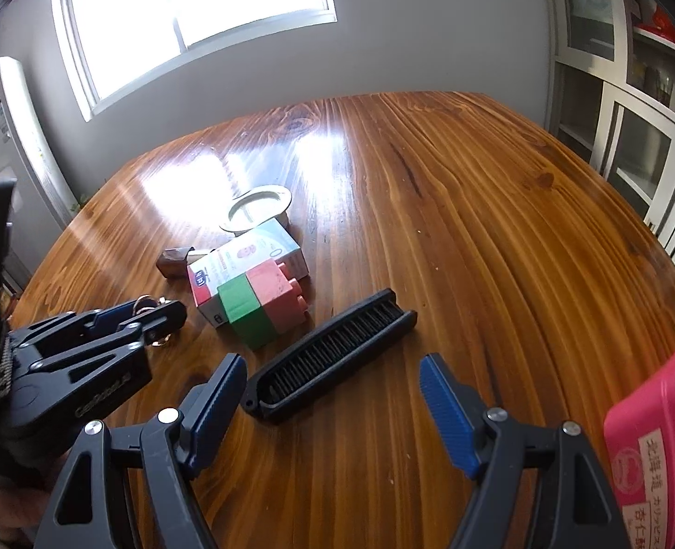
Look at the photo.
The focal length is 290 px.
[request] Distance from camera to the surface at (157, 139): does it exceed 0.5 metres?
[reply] yes
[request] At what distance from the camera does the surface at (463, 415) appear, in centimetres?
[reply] About 7.2 centimetres.
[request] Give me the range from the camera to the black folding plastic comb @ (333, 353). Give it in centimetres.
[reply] Approximately 13.8 centimetres.
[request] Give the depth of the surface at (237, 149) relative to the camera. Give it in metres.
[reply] 0.411 metres from the camera.
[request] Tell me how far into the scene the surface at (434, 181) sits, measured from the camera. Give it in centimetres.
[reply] The depth is 25.8 centimetres.
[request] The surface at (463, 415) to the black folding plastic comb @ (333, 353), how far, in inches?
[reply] About 3.0 inches.
